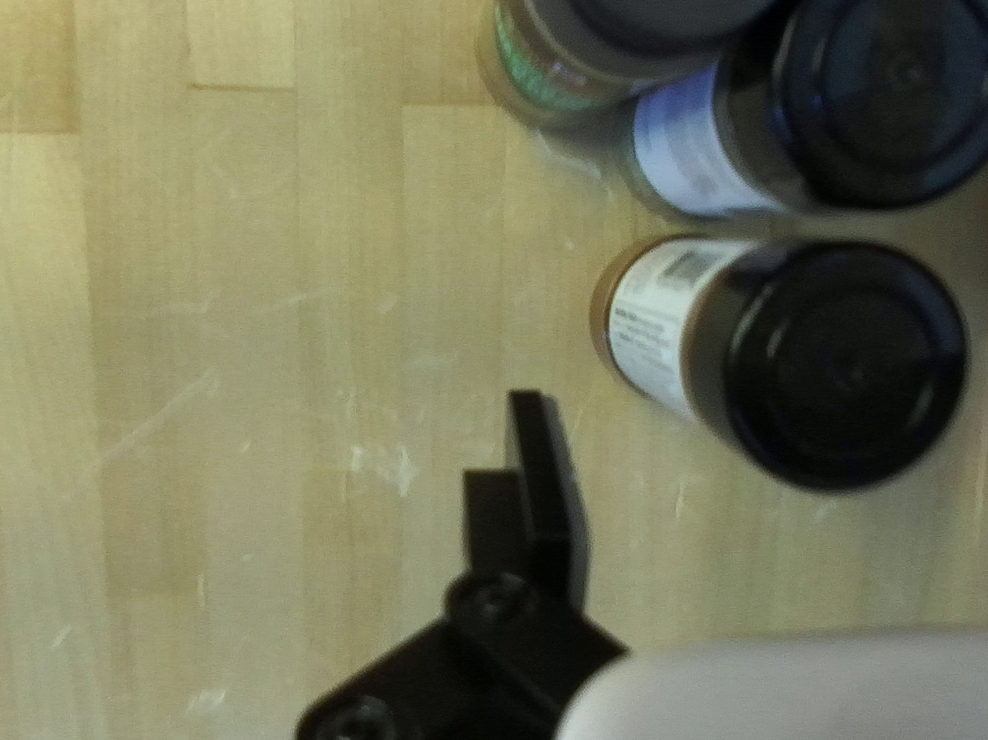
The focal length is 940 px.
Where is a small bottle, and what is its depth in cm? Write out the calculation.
Location: (790, 341)
Edges: (773, 473), (782, 243)
Span in pixels = sqrt((782 - 773)^2 + (473 - 243)^2) = 230 px
Physical span ≈ 4.2 cm
Depth = focal length * physical span / span in pixels = 940 * 4.2 / 230 = 17.2 cm
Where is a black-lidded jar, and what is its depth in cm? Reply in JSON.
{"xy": [850, 112], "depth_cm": 15.6}
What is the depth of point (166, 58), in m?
0.25
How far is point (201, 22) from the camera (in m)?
0.25
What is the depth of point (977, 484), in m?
0.29
